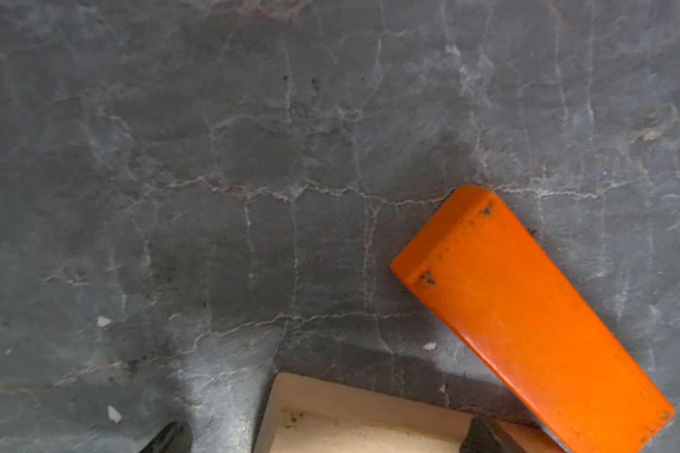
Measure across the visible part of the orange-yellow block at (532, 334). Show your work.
Actual size ≈ 2.7 cm
Edge pixels: (495, 373), (576, 291)
Apparent size = √((576 − 495)² + (373 − 291)²) = 115 px
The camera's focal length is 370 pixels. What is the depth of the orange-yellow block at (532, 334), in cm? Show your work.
Depth = focal length × actual size ÷ apparent size = 370 × 2.7 ÷ 115 = 8.7 cm
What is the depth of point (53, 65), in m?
0.075
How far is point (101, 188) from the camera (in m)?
0.081
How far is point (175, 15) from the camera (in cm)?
7.6
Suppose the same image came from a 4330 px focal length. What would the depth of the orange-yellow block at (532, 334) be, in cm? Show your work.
Depth = focal length × actual size ÷ apparent size = 4330 × 2.7 ÷ 115 = 101.7 cm
